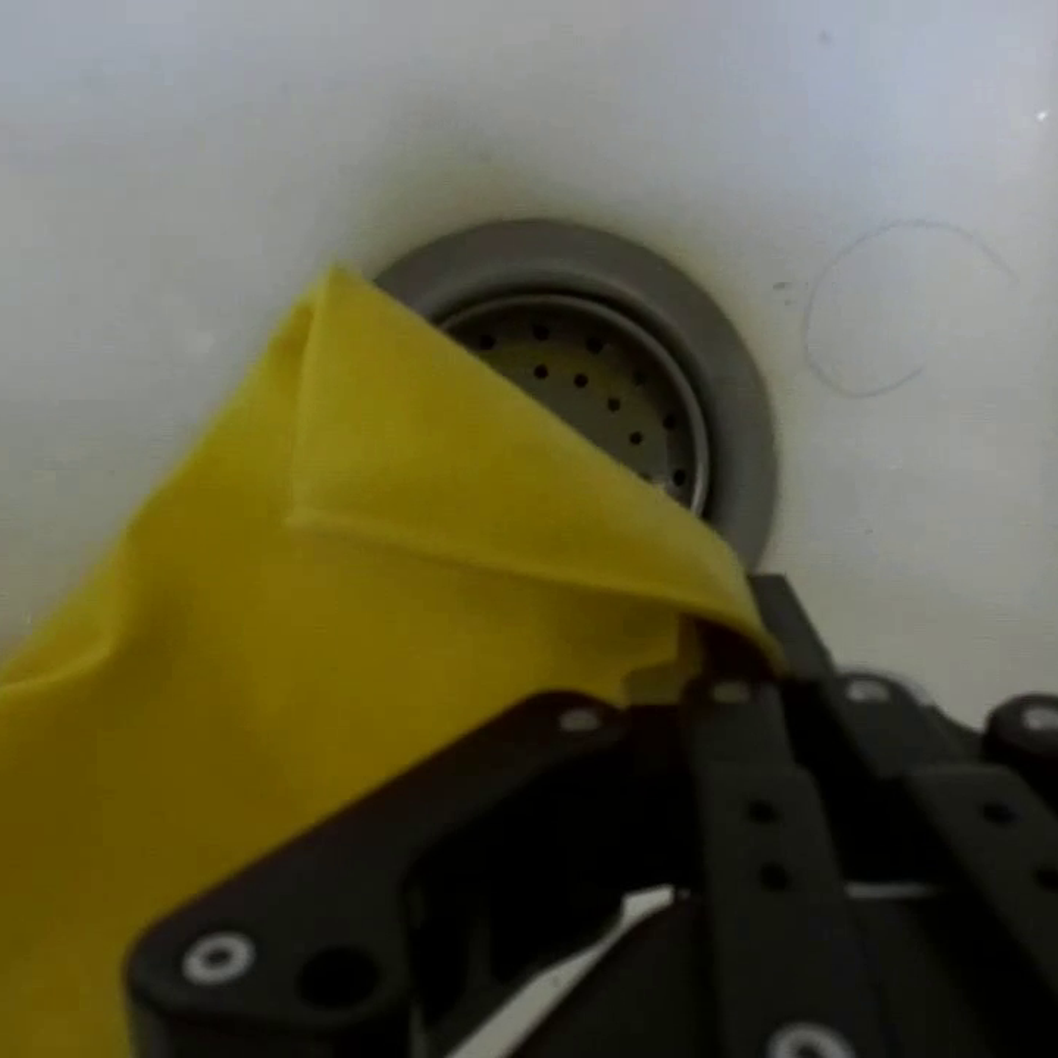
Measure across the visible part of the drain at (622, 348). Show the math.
Real size: about 8.9 cm
Edge pixels: (468, 231), (774, 464)
Size in pixels = sqrt((774 - 468)^2 + (464 - 231)^2) = 385 px
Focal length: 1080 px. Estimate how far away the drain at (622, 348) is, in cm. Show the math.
Depth = focal length * real size / size in pixels = 1080 * 8.9 / 385 = 25.0 cm
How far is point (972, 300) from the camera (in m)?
0.255
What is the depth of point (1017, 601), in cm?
26.1
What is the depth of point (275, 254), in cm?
23.4
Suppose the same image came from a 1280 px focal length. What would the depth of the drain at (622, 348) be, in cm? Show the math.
Depth = focal length * real size / size in pixels = 1280 * 8.9 / 385 = 29.6 cm
